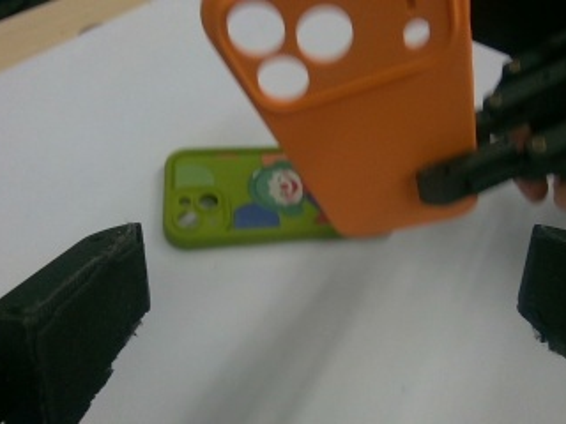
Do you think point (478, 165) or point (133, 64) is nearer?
point (478, 165)

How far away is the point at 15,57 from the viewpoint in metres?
0.354

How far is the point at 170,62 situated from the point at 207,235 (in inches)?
7.43

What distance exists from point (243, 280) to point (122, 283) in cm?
15.5

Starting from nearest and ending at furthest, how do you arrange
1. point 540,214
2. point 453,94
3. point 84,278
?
point 84,278 → point 453,94 → point 540,214

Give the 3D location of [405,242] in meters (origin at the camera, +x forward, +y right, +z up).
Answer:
(0.261, 0.085, -0.021)

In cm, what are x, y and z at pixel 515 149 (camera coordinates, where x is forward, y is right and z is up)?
(15.0, 9.4, 2.5)

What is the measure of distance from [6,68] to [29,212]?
18.6 cm

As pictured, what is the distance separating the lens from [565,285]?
75 millimetres

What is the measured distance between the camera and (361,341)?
0.715 ft

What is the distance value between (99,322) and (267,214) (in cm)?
17.9

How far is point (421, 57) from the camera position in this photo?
12.1 centimetres

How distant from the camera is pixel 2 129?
10.85 inches

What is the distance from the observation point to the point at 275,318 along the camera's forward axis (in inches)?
8.66

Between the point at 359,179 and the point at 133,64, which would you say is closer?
the point at 359,179

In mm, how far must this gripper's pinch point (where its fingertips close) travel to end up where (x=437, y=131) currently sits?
70

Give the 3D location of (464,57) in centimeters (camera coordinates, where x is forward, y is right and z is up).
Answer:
(12.2, 5.9, 5.0)

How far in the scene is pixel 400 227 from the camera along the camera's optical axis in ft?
0.675

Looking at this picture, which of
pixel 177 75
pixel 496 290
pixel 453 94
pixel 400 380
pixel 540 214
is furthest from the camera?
pixel 177 75

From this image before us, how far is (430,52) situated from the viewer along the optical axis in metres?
0.119

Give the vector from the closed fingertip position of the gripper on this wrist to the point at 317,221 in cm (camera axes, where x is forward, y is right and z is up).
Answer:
(13.6, 0.8, 0.1)

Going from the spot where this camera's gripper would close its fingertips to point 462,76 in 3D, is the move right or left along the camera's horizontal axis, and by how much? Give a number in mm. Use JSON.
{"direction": "right", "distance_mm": 47}

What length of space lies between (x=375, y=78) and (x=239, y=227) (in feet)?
0.449

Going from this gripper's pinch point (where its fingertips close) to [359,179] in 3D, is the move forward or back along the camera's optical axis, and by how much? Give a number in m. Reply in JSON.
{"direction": "forward", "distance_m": 0.061}

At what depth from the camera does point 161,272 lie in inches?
8.98

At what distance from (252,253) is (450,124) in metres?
0.141
